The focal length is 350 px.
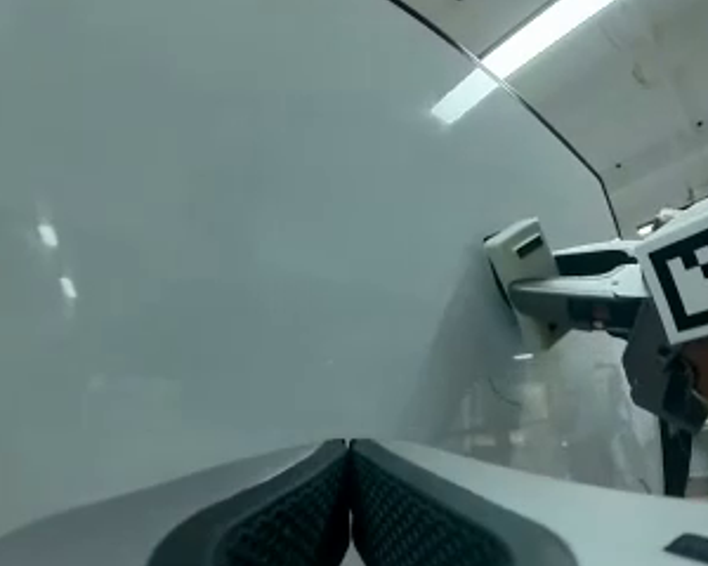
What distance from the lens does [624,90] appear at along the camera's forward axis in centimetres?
262.2

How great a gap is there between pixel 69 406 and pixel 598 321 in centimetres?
30.9

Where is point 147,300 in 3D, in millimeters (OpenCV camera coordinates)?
(-101, 9, 158)

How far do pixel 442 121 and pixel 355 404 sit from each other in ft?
1.085

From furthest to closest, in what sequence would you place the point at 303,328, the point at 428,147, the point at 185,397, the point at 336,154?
the point at 428,147 → the point at 336,154 → the point at 303,328 → the point at 185,397

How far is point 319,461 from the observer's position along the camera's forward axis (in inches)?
3.80

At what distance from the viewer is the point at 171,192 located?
17.9 cm

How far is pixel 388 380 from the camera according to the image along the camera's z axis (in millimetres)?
235

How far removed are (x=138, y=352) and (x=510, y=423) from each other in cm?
31.2

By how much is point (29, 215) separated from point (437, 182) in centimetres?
32.4

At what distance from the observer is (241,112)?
22.2 centimetres

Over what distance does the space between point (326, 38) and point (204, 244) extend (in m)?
0.256

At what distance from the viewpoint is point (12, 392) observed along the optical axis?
0.366 feet

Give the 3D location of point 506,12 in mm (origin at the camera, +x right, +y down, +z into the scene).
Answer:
(1111, -1922, 2068)

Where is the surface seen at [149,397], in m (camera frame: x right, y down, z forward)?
(-0.095, 0.054, 0.148)

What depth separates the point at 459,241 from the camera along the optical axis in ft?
1.089

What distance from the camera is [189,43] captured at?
211 millimetres

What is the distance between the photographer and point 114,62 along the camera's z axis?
173mm

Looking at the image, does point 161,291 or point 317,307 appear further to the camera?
point 317,307

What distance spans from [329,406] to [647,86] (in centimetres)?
406.9

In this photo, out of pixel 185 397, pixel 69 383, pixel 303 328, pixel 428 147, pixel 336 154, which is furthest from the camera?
pixel 428 147

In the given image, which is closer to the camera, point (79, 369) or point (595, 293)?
point (79, 369)
